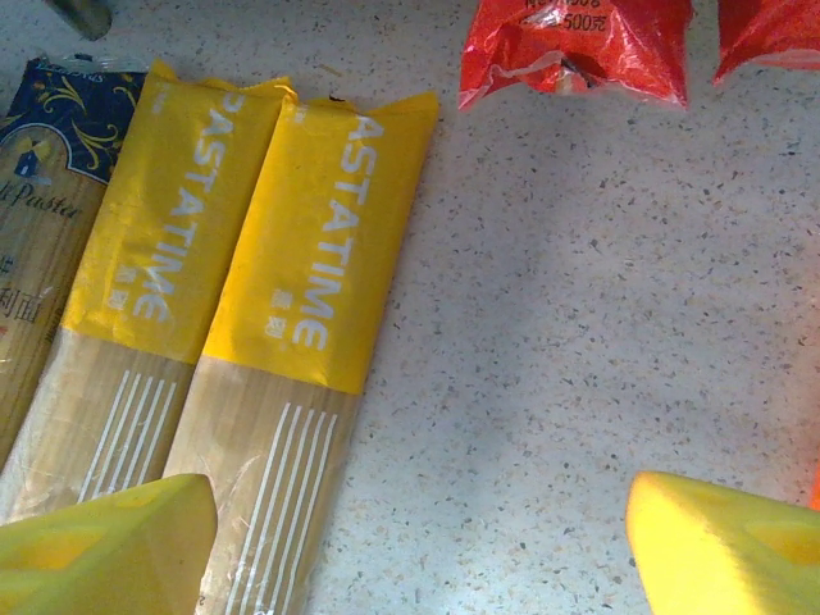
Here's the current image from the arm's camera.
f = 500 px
Should the yellow pack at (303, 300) go left or right, in this view, to end up in line with the gripper?
[A] right [B] left
-> [A]
Please say whether the red bag at (556, 45) appears left or right of the yellow pack in the photo.
[A] right [B] left
-> [A]
Image-space vertical direction needed to move the yellow pack onto the red bag at (556, 45): up or down?
[A] up [B] down
-> [A]
